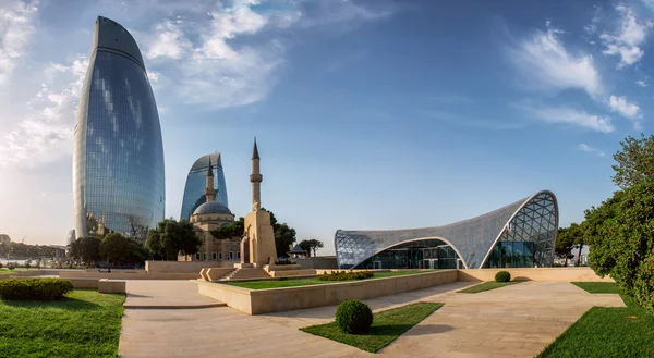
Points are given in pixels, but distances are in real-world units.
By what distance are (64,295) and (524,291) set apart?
71.5 feet

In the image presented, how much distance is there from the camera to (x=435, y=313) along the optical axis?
15305 millimetres

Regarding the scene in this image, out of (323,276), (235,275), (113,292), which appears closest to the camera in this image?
(113,292)

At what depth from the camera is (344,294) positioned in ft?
64.1

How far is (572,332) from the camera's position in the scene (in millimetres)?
11234

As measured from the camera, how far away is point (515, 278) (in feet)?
106

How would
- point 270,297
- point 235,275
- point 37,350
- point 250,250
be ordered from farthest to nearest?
point 250,250, point 235,275, point 270,297, point 37,350

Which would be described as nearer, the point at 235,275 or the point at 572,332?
the point at 572,332

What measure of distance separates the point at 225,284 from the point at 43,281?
8.31 metres

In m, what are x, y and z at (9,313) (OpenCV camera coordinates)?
(-8.40, 3.57, 11.22)

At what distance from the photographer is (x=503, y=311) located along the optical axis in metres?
15.4

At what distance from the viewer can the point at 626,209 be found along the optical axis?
10453 mm

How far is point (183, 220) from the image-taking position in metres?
68.1

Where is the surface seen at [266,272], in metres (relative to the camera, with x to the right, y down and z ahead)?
(-5.40, 8.37, 37.91)

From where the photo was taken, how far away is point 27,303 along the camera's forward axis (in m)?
13.2

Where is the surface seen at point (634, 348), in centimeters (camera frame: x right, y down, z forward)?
(678, 374, 934)

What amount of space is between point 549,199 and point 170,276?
40729 mm

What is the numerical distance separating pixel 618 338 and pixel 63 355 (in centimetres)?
1264

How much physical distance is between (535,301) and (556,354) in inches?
375

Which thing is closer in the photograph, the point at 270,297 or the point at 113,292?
the point at 270,297

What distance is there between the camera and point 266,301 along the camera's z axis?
16391 mm

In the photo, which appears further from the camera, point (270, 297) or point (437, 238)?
point (437, 238)

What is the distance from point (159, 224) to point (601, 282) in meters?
57.9
